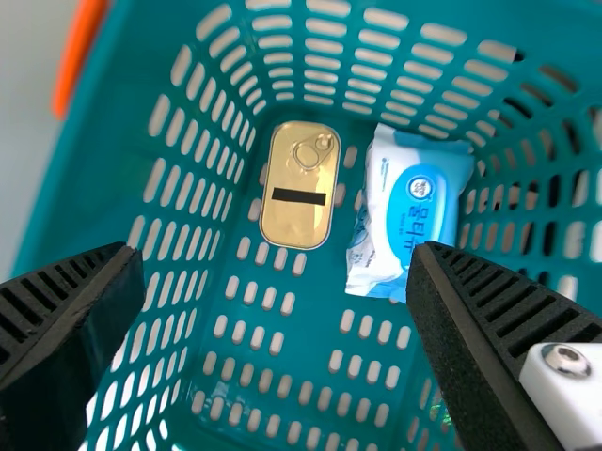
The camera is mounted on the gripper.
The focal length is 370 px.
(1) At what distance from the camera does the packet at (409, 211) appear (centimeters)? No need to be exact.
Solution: 28cm
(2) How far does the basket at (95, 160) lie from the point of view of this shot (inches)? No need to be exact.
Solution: 6in
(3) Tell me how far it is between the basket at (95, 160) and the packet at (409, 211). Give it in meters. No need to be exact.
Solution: 0.22m
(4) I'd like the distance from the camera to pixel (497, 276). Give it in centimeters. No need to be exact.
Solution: 9cm
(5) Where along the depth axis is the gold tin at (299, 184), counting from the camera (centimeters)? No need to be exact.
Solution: 29cm
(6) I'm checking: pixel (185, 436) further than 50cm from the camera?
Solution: nope
